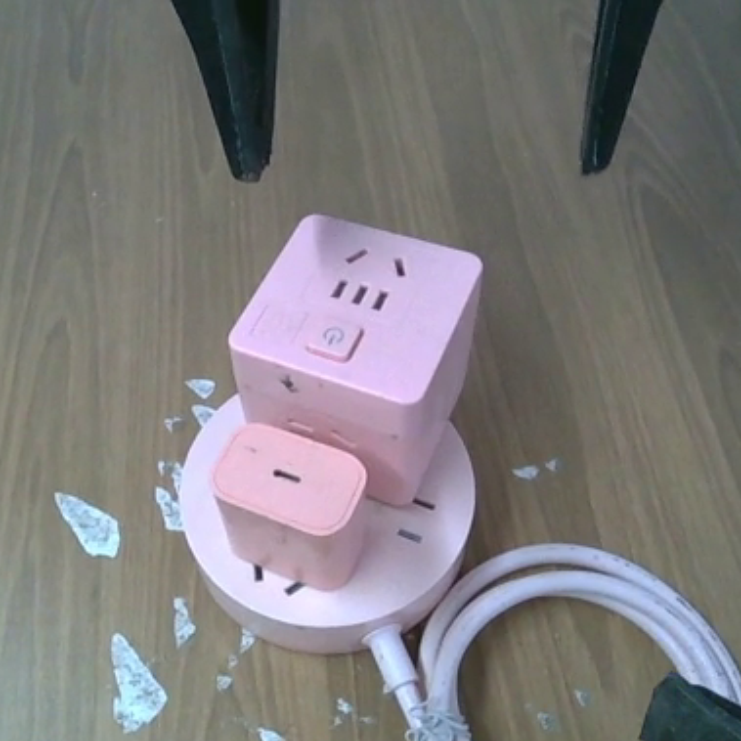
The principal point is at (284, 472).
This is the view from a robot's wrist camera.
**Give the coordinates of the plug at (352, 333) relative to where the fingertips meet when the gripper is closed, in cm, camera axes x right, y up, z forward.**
(1.8, 7.1, 11.7)

